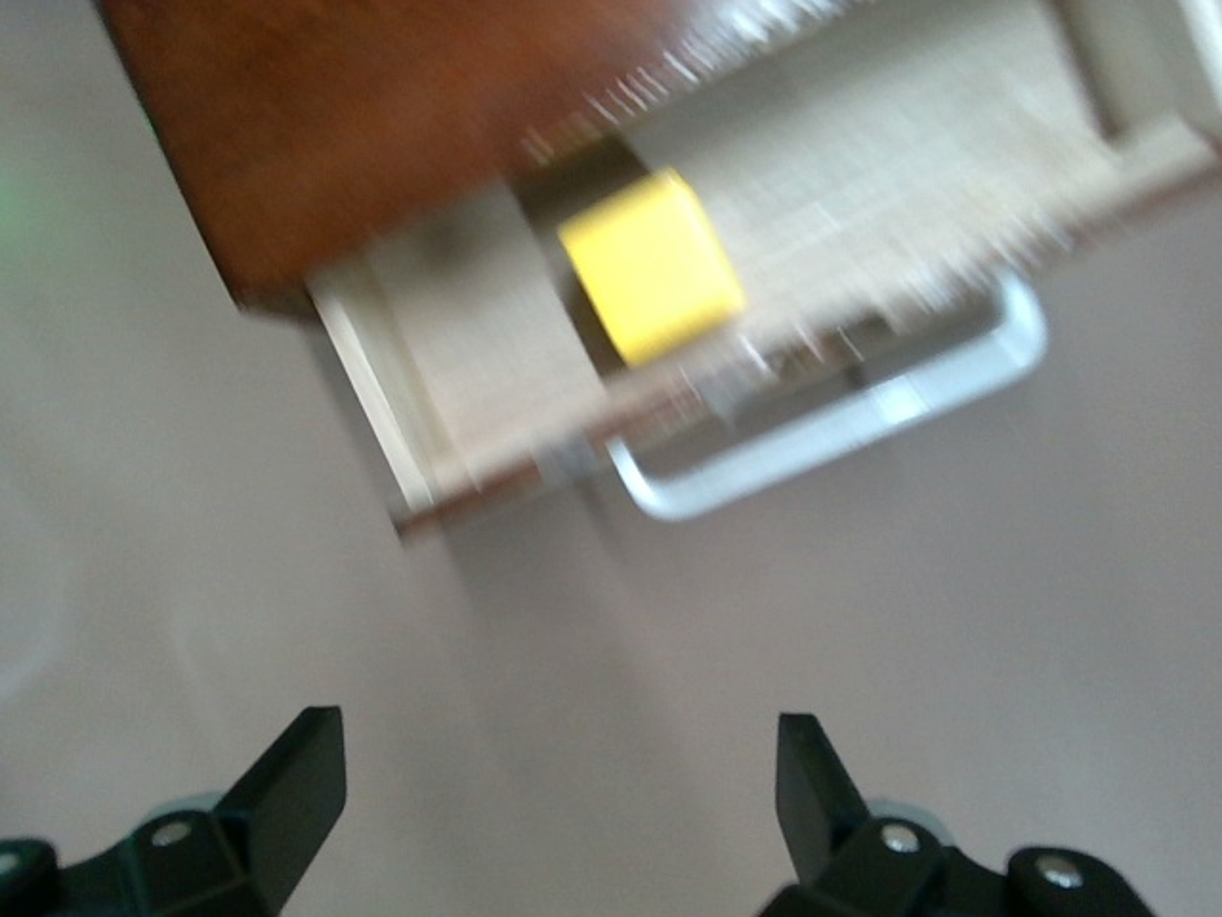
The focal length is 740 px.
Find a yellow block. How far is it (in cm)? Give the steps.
Location: (646, 256)
Edges: (590, 299), (715, 233)
Size in pixels = sqrt((715 - 590)**2 + (299 - 233)**2) = 141 px
Physical size ~ 5.3 cm
Distance from the camera = focal length * physical size / size in pixels = 740 * 5.3 / 141 = 27.8 cm
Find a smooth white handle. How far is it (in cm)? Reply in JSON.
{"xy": [978, 367], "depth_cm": 25.8}
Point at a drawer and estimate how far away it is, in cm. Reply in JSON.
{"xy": [902, 157], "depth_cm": 30.6}
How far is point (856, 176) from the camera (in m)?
0.308
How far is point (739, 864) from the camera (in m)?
0.457
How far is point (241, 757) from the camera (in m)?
0.486
